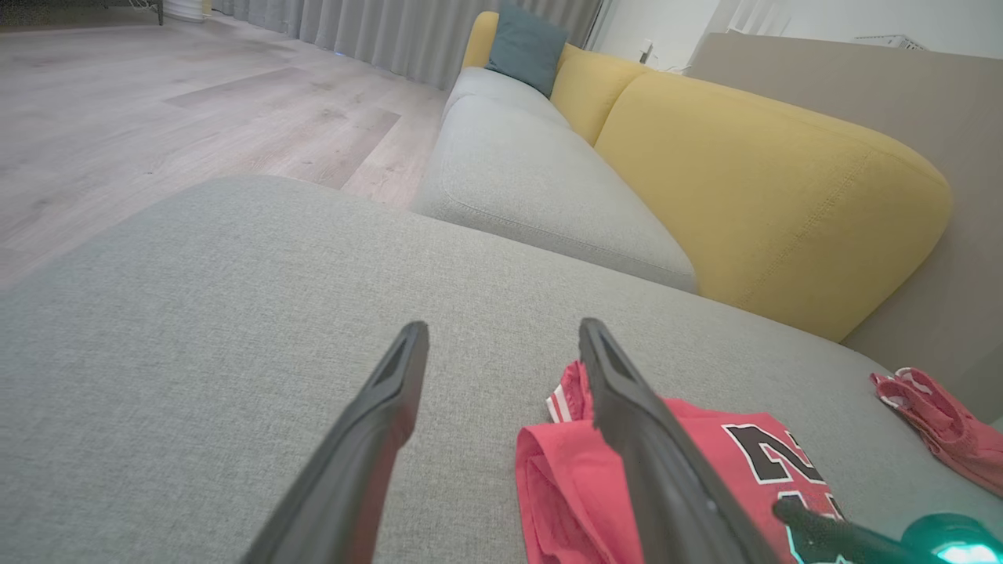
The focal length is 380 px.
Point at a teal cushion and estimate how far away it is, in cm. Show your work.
Position in the image: (527, 48)
Edges: (496, 34), (556, 62)
Span in the image = sqrt((556 - 496)^2 + (62 - 34)^2) = 66 px
Actual span ≈ 42.4 cm
Distance = focal length * actual span / span in the image = 380 * 42.4 / 66 = 244.1 cm
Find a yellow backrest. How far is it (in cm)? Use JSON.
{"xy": [799, 204], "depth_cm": 64.5}
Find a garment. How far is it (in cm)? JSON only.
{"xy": [580, 529], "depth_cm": 18.9}
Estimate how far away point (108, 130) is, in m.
1.063
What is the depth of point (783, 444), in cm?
26.2
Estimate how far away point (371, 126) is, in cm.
186.5
